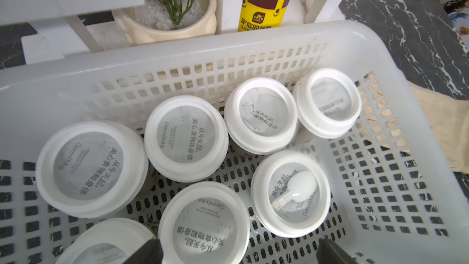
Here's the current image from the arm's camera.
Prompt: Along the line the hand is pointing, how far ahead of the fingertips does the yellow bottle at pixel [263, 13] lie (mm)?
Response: 192 millimeters.

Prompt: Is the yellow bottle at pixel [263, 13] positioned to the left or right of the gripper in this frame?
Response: Right.

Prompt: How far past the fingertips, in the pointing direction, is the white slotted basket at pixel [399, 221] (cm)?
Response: 7.3 centimeters.

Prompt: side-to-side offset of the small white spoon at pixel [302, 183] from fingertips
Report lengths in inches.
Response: Right 2.2 inches.

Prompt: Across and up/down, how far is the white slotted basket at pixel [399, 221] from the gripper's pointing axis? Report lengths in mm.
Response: Right 174 millimeters, down 62 millimeters.

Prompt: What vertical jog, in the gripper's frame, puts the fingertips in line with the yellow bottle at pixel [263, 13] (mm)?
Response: Up 132 millimeters.

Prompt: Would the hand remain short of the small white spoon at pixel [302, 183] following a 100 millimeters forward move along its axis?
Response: No.

